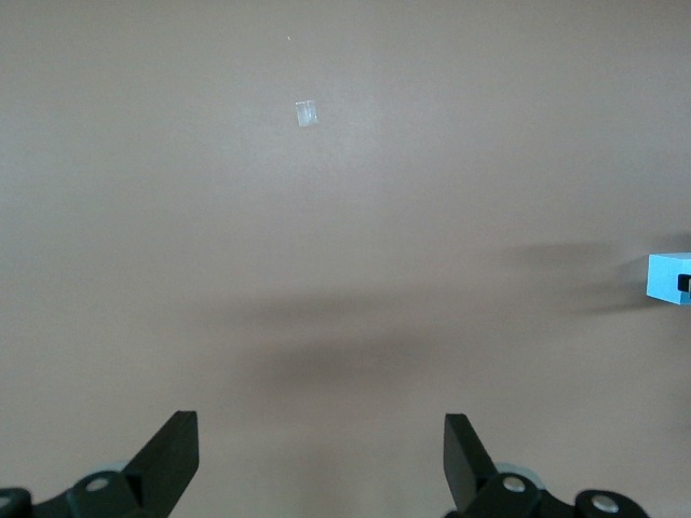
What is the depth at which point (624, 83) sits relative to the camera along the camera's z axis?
54.5cm

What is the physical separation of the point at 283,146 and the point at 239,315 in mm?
237

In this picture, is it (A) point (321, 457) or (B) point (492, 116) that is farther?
(A) point (321, 457)

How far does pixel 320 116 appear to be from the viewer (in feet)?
1.772

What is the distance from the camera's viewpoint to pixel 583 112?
1.802 ft

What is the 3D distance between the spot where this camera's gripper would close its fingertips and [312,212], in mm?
418

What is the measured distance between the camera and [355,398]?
603 mm

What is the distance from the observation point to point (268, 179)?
0.551 metres

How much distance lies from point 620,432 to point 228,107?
0.729 meters

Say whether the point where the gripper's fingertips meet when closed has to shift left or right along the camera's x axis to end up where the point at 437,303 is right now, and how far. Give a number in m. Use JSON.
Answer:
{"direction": "right", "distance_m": 0.134}

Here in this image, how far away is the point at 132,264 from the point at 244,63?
0.305 m

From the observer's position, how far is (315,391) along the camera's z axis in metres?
0.599

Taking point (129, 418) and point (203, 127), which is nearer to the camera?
point (203, 127)

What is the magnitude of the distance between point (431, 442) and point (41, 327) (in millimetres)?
577

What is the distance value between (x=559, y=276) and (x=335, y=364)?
1.112ft

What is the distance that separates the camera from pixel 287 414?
604 mm

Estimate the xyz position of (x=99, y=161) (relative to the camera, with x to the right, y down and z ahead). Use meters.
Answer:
(-0.324, -0.133, 0.541)

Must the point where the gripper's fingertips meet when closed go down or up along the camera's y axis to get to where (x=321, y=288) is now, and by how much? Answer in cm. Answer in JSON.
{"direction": "up", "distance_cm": 2.8}

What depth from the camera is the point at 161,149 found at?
541 millimetres

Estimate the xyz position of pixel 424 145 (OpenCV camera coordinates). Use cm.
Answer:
(10.0, -15.6, 55.0)

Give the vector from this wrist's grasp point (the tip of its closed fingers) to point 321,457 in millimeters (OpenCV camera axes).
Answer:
(-31, 224, 452)

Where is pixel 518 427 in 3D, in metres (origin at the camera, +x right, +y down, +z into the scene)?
(0.252, 0.244, 0.618)

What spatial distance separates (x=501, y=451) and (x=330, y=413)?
0.263m

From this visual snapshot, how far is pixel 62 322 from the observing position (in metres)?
0.573
